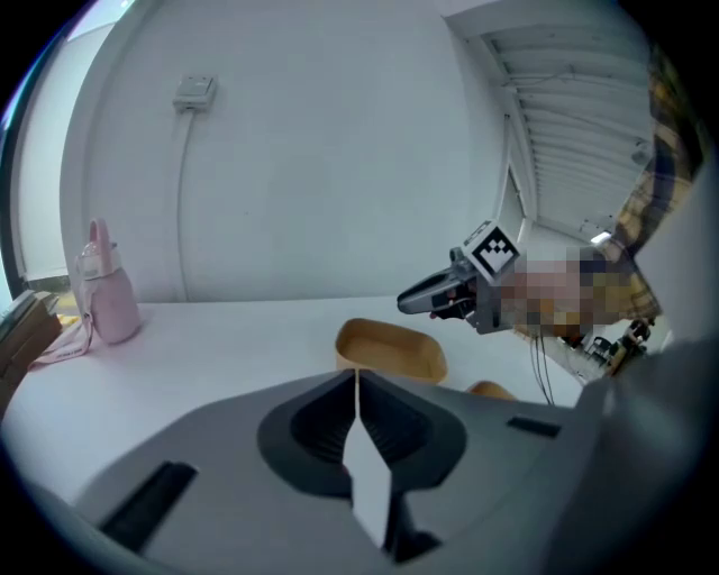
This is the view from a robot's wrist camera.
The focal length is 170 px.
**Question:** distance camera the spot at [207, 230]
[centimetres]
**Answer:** 31

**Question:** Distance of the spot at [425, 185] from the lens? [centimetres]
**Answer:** 64

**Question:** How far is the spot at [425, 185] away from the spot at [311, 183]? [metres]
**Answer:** 0.50

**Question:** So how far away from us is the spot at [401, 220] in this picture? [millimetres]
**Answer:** 639

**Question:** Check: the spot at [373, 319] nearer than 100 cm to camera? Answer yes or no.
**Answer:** yes

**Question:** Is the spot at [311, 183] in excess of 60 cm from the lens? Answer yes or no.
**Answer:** no

